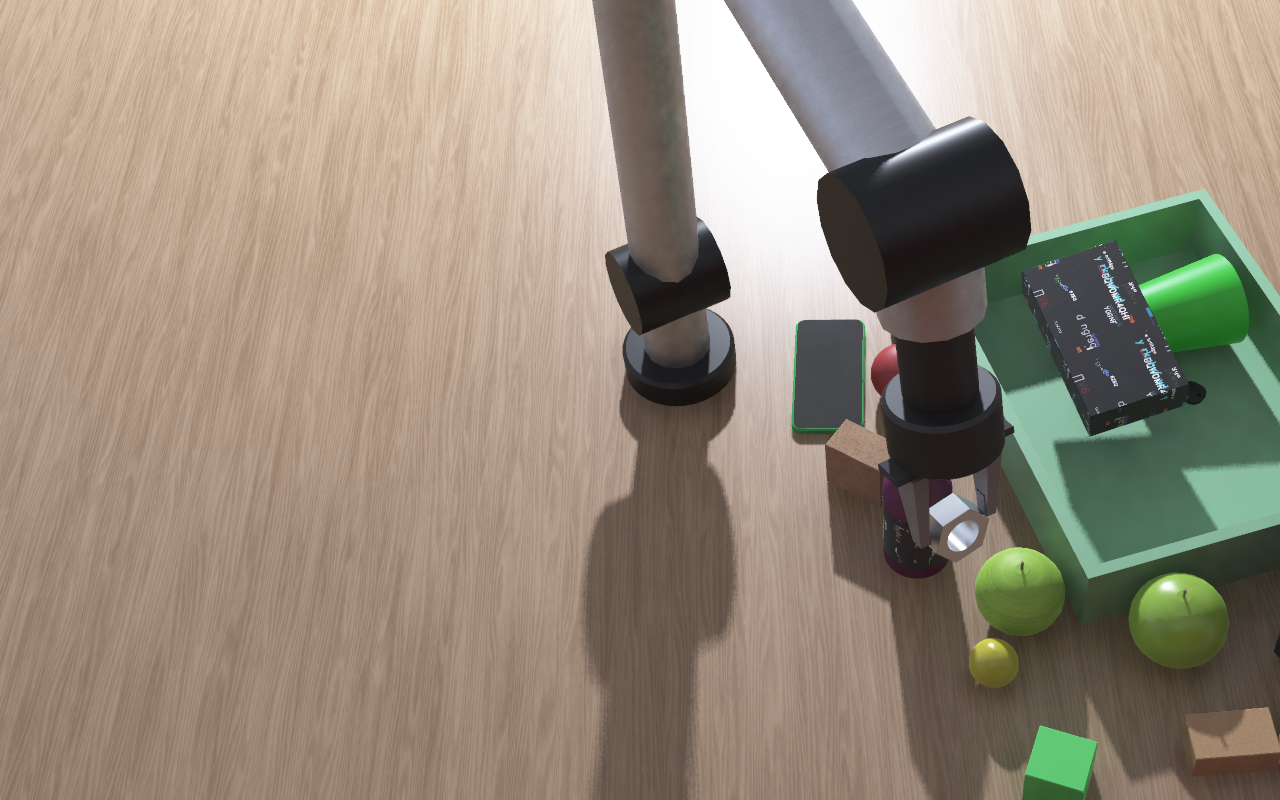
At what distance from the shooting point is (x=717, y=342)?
1776 mm

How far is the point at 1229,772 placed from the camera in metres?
1.450

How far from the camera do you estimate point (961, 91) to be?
202.5cm

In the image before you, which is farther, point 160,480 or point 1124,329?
point 160,480

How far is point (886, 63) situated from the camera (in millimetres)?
1050

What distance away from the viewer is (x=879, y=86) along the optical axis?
1.035 m

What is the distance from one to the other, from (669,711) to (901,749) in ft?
0.678

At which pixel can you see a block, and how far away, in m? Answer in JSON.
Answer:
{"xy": [1059, 766], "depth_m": 1.422}

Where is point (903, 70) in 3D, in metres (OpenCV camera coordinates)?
(0.312, -0.390, 2.061)

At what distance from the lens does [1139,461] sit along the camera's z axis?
1660mm

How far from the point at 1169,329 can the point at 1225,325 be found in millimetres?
55

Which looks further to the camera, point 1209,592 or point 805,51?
point 1209,592

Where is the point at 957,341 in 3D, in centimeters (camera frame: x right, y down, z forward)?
(19.4, -3.6, 106.6)

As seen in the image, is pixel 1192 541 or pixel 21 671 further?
pixel 21 671

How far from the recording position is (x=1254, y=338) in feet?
5.678

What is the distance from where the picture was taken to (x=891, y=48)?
6.852 ft

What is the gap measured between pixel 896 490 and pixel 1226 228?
48.4 centimetres

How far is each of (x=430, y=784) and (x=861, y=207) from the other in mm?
771
